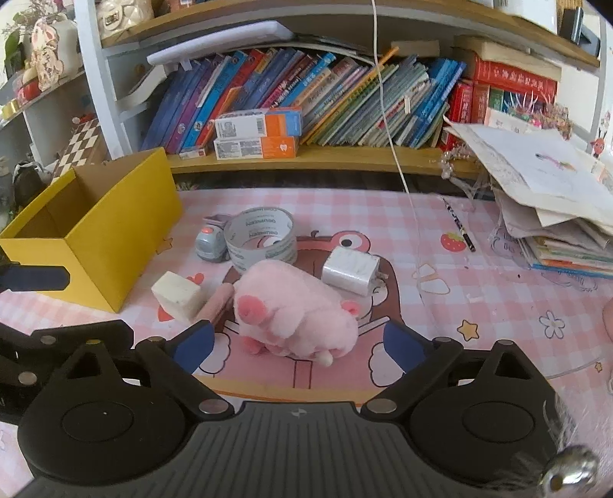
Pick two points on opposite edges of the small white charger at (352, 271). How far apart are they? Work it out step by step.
Actual size ≈ 4.5 cm
Edge pixels: (346, 290), (359, 251)
Apparent size = √((359 - 346)² + (290 - 251)²) = 41 px
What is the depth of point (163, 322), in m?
0.28
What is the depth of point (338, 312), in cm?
21.8
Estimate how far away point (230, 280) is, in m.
0.32
